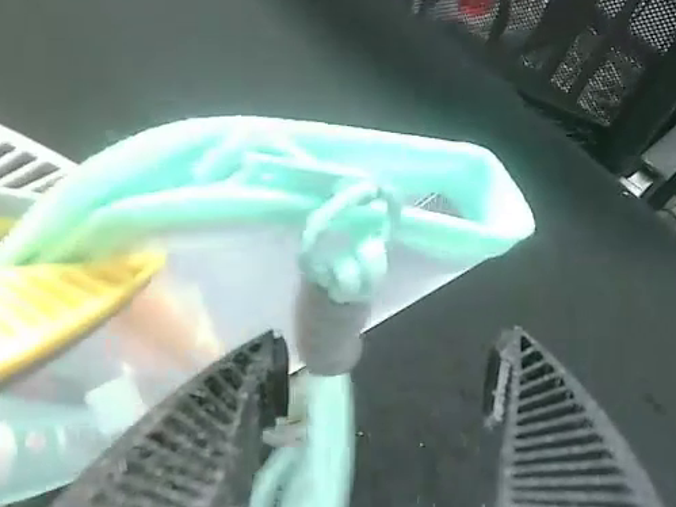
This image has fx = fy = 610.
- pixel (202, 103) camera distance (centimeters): 42.6
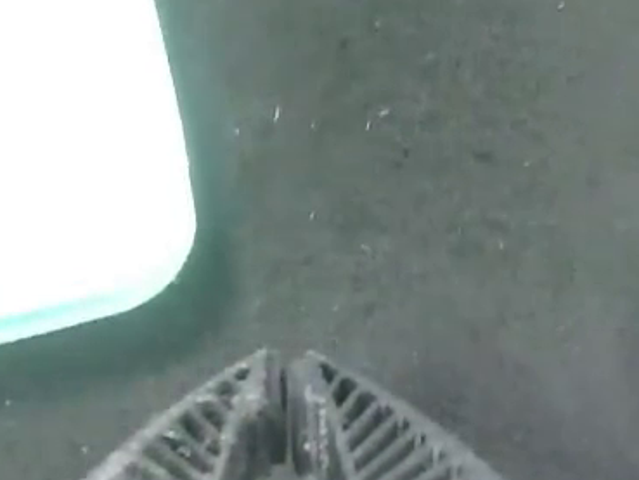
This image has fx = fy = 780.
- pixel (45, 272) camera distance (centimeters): 17.4
